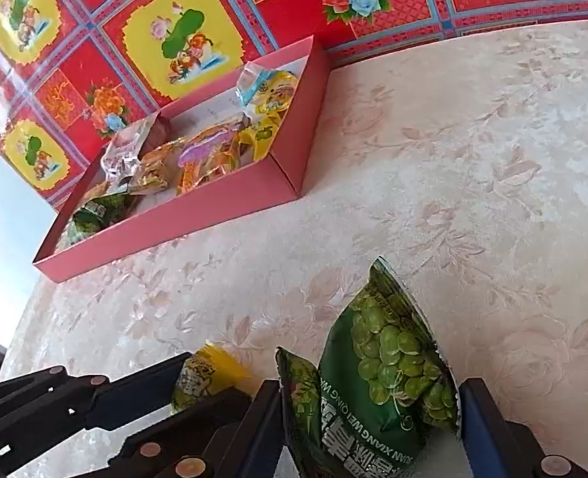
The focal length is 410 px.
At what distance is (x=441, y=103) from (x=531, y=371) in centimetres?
16.7

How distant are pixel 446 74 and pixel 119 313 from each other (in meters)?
0.262

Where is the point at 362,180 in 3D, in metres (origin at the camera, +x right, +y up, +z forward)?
(0.035, 0.031, 0.206)

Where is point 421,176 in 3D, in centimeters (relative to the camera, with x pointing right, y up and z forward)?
(6.0, 3.1, 18.6)

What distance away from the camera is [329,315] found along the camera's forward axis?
0.161 meters

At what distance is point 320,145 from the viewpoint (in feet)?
0.816

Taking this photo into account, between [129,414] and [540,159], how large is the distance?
211 mm

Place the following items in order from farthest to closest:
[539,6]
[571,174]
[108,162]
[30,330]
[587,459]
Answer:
[108,162]
[30,330]
[539,6]
[571,174]
[587,459]

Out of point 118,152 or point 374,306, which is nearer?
point 374,306

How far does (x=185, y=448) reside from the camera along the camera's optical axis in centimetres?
11.8

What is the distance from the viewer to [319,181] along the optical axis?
0.223m

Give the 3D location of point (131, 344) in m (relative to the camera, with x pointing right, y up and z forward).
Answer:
(-0.098, -0.058, 0.220)

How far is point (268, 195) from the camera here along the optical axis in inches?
8.70

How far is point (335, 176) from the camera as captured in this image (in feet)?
0.720

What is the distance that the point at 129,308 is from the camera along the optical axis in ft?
0.796

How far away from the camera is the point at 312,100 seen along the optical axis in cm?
26.7

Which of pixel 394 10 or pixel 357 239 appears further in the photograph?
pixel 394 10

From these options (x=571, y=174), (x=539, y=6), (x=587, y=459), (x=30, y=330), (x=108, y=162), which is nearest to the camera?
(x=587, y=459)

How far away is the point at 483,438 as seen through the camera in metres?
0.077

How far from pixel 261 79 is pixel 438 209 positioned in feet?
0.625

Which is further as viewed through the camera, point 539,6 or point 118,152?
point 118,152

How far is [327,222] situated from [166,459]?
0.425 feet

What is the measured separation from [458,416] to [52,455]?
24.7 cm
